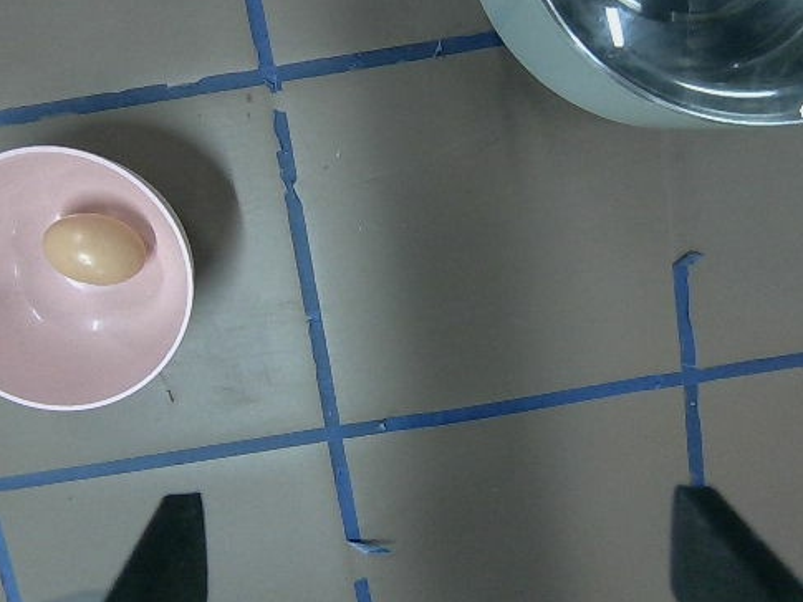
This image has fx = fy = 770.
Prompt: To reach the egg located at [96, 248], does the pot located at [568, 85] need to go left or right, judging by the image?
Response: Left

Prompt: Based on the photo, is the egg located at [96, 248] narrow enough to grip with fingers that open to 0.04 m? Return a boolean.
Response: False

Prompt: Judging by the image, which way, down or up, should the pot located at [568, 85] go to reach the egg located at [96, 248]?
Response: Down

